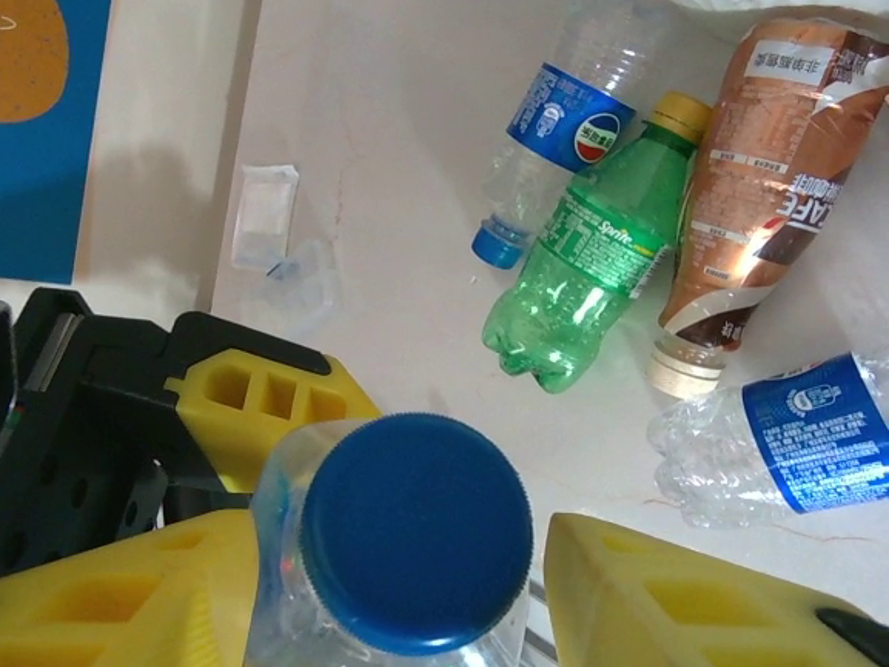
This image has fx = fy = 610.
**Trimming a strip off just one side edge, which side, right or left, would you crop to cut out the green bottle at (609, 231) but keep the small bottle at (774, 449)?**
Left.

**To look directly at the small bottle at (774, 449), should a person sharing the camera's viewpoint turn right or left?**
Right.

